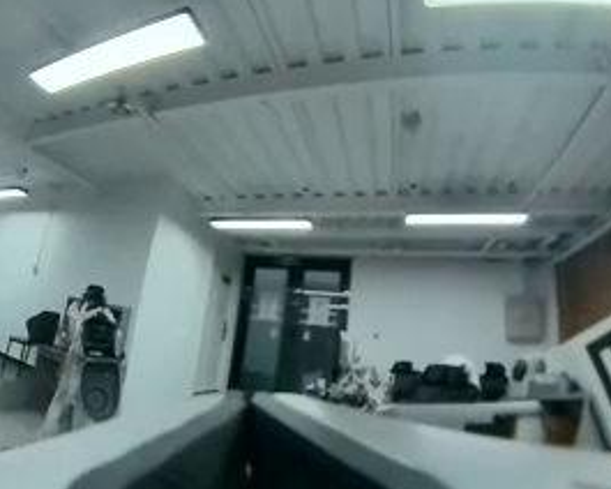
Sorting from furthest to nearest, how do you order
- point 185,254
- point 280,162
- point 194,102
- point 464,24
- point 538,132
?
point 185,254, point 280,162, point 538,132, point 194,102, point 464,24

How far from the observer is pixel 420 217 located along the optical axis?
374.5 cm

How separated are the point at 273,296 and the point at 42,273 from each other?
326.9 cm

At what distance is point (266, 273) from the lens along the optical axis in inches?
208.39

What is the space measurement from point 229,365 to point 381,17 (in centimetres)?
474.6

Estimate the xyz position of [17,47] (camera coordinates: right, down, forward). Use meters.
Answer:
(-2.072, -1.484, 1.780)

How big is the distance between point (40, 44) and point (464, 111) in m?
3.242

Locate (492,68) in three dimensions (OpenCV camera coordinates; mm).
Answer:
(1151, -1022, 1889)

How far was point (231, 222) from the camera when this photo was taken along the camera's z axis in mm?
3987

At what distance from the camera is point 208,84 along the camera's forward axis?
2.311 metres

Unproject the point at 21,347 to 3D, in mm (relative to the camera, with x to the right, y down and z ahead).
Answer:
(-3365, 1325, 3263)

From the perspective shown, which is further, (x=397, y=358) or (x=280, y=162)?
(x=397, y=358)

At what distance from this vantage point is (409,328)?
503.0 cm

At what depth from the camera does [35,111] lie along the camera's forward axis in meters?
2.536

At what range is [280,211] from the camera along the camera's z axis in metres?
4.169

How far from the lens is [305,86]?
2.115 metres

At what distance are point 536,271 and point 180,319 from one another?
5132 millimetres

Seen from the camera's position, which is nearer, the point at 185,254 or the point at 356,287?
the point at 185,254

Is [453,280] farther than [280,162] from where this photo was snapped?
Yes

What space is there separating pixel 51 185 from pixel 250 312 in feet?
11.503

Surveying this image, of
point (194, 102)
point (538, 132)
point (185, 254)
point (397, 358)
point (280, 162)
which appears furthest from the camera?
point (397, 358)

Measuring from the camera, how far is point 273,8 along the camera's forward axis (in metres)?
1.741

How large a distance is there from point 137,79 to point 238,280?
138.64 inches
